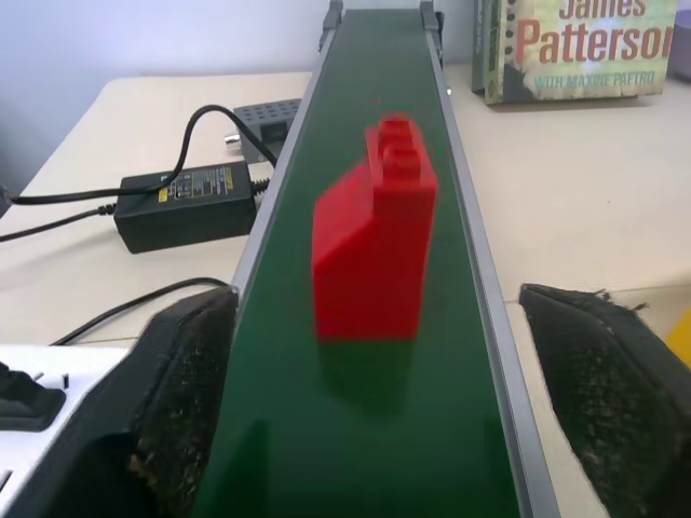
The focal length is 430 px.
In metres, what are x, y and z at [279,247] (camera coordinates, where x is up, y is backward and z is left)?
(0.005, -0.165, 0.026)

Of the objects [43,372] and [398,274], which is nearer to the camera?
[398,274]

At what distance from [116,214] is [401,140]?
251 mm

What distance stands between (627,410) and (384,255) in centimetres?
6.2

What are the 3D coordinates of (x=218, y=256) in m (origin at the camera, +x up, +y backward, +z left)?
(0.003, -0.304, 0.090)

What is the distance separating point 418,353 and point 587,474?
0.195 ft

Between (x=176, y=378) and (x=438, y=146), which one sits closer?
(x=176, y=378)

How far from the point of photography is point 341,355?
0.417ft

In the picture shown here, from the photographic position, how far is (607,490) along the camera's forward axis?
0.069 m

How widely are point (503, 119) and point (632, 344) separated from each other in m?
0.434

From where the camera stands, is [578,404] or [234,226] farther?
[234,226]

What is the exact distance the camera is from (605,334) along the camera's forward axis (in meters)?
0.070

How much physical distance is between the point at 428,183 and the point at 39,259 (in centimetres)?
31.5

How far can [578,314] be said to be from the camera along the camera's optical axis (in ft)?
0.256

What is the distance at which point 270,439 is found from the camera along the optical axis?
0.106 m

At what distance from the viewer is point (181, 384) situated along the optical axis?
6.7cm

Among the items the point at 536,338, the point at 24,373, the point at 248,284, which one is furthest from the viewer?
the point at 24,373

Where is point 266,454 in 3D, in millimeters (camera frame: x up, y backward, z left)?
(-47, -103, 19)

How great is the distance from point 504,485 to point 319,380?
5.3 centimetres

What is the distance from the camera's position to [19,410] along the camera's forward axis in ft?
0.549

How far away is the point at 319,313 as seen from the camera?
0.411 ft

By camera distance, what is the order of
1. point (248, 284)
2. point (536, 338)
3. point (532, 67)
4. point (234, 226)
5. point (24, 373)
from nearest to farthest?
point (536, 338)
point (248, 284)
point (24, 373)
point (234, 226)
point (532, 67)

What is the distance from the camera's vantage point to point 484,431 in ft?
0.366
